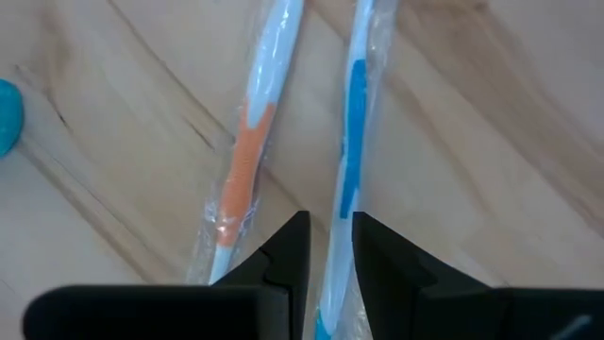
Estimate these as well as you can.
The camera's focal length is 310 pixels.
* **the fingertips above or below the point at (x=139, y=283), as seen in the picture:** above
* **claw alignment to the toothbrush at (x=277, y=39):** left by 20 millimeters and up by 62 millimeters
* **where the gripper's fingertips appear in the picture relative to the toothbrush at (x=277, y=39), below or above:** below
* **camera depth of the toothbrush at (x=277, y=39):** 123 millimeters
